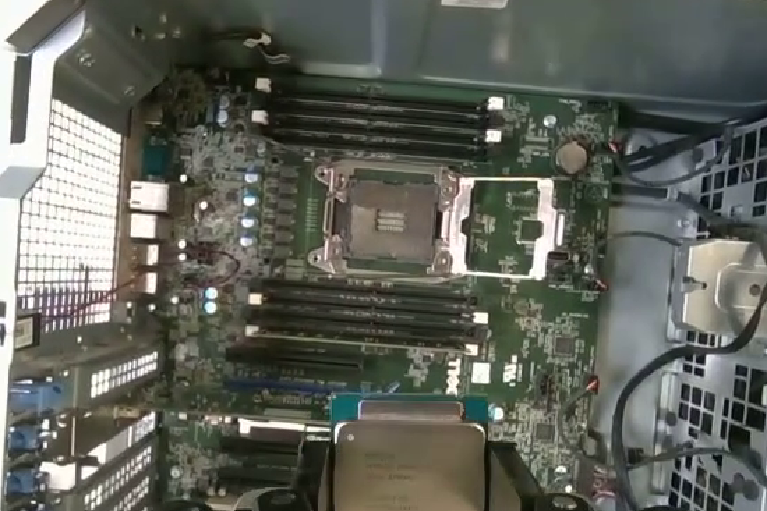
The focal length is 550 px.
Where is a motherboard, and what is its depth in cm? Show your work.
Pixel: (380, 237)
Endpoints: (161, 281), (597, 304)
Size in pixels = √((597 − 161)² + (304 − 281)²) = 437 px
Real size ≈ 28.8 cm
Depth = focal length × real size ÷ size in pixels = 550 × 28.8 ÷ 437 = 36.2 cm
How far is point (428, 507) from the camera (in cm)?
15.6
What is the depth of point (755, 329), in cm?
27.8
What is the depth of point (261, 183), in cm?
36.1
